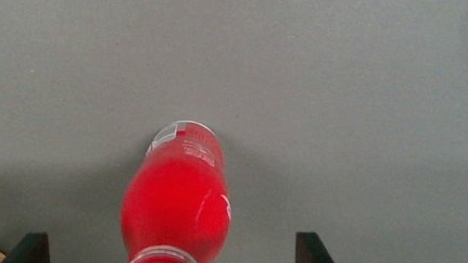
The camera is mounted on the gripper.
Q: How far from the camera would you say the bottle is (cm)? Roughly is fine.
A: 16 cm from the camera.
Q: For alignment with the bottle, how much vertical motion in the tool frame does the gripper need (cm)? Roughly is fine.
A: Around 1 cm up, I think.
